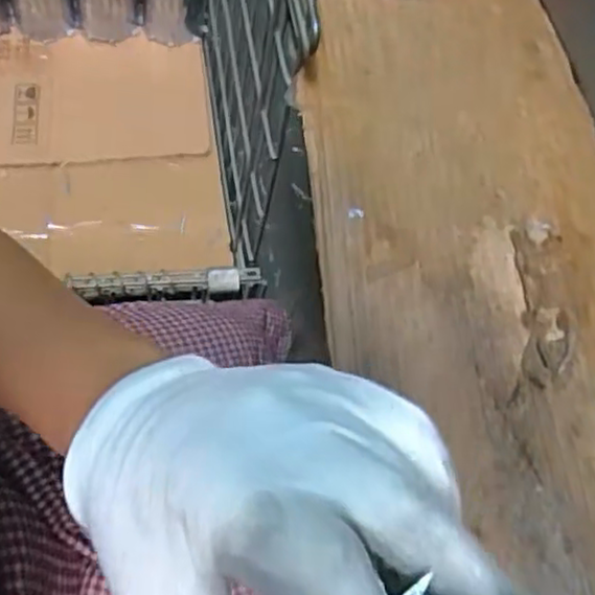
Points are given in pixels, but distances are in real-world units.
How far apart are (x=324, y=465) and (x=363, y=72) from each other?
0.373m

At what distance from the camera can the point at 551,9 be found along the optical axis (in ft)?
1.973

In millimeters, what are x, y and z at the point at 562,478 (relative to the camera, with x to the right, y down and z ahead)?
(135, 91, 422)

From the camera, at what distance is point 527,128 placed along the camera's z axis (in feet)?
1.699

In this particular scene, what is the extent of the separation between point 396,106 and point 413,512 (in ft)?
1.173

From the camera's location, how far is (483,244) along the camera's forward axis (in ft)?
1.543

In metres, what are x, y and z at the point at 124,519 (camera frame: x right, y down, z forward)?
(-0.052, 0.064, 0.218)

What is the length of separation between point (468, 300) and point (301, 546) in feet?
0.984

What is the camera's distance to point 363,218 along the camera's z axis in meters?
0.459

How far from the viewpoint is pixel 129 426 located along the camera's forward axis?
0.749ft

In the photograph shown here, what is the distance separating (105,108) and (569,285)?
2.278ft

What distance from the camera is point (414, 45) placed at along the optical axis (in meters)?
0.522

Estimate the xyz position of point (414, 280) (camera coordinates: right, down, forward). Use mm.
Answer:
(67, -12, 447)

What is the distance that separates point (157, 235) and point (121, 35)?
336 millimetres

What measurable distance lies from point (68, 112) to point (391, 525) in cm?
87.7

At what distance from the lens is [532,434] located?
42.9 centimetres

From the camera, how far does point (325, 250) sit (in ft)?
1.518

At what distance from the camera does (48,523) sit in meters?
0.467
